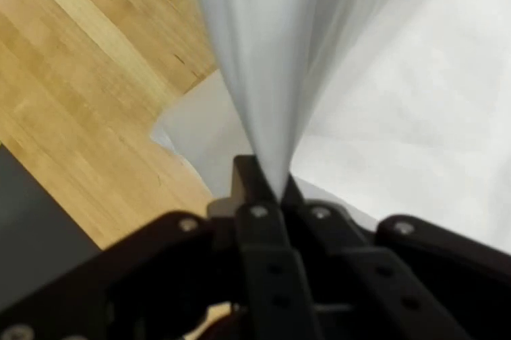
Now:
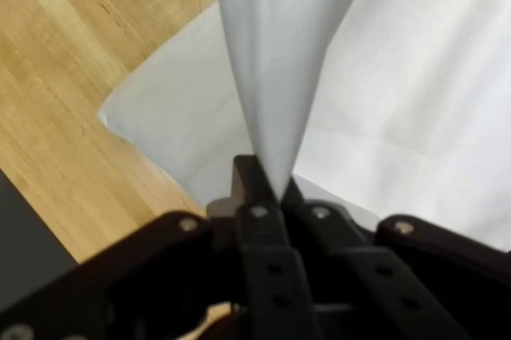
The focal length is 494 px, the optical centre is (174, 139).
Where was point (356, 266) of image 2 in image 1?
on the gripper
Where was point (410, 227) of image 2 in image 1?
on the gripper
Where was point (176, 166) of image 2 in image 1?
hidden
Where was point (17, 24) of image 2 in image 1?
[85, 77]
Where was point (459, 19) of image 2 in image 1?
out of view
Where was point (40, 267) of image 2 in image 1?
hidden
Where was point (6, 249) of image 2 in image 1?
[52, 266]
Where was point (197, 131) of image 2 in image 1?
hidden
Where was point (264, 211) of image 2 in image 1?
on the gripper
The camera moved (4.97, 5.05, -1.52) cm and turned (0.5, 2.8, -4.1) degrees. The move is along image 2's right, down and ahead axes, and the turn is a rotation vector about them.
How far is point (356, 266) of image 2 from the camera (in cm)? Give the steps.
Match in image 1: it moves with the camera, so can't triangulate
Depth ≈ 9.7 cm
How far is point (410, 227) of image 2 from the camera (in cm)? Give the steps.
Match in image 1: it moves with the camera, so can't triangulate
Depth ≈ 11.7 cm
